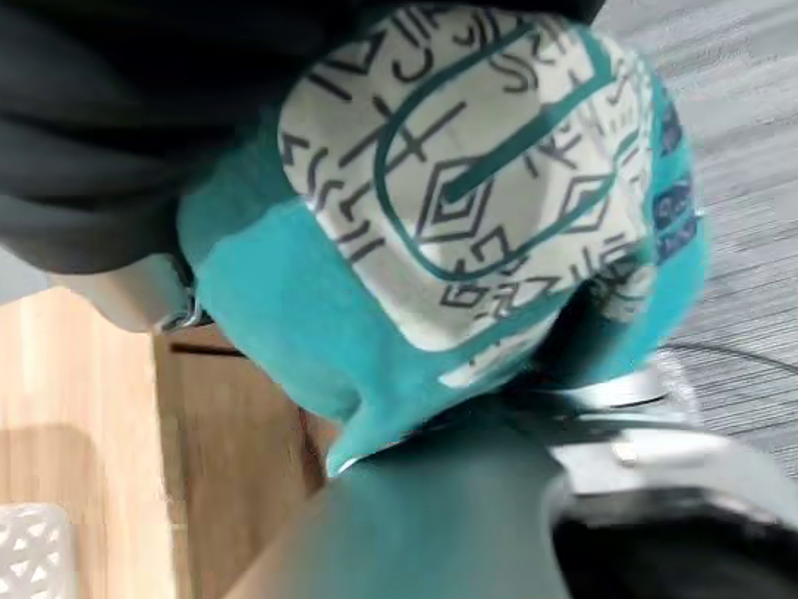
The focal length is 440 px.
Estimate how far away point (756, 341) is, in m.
0.617
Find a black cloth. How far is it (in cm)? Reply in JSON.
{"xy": [90, 52], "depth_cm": 4.6}
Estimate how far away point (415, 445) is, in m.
0.092
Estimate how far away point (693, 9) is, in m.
0.730
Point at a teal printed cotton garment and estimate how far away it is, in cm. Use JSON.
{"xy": [458, 210], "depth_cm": 6.1}
